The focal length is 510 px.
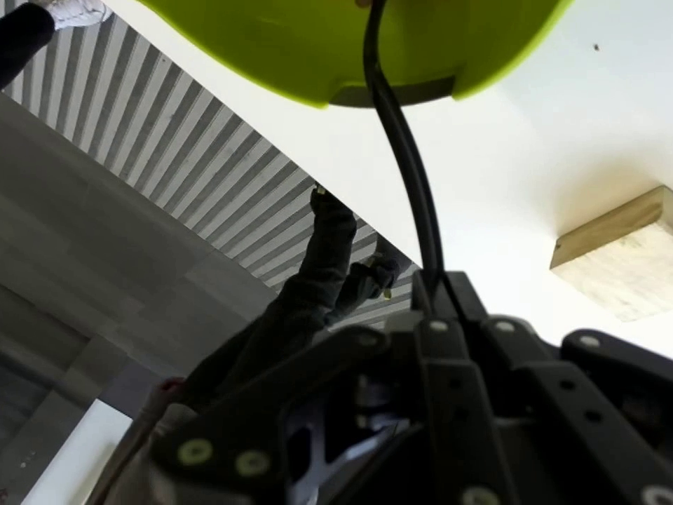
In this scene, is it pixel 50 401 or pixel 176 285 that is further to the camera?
pixel 50 401

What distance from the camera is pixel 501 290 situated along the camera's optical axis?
39.8 centimetres

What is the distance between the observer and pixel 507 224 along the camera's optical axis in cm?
34.0

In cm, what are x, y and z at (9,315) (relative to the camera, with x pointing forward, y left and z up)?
(449.6, 279.5, -53.8)

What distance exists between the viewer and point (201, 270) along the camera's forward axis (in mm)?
2628

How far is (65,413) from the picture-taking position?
4.380m

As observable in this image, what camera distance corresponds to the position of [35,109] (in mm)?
2058

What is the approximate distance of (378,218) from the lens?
39.4 cm

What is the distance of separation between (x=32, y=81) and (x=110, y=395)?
3.318 m

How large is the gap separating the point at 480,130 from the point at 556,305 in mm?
165

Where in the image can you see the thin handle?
[411, 161]

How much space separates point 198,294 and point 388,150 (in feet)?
8.864

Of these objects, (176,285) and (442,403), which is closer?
(442,403)

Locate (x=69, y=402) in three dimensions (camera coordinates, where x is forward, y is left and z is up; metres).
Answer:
(4.418, 2.254, -1.265)

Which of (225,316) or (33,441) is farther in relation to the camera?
(33,441)

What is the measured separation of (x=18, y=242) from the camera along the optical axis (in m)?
3.463

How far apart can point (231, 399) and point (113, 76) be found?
1.831m

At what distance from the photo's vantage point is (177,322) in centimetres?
345.8
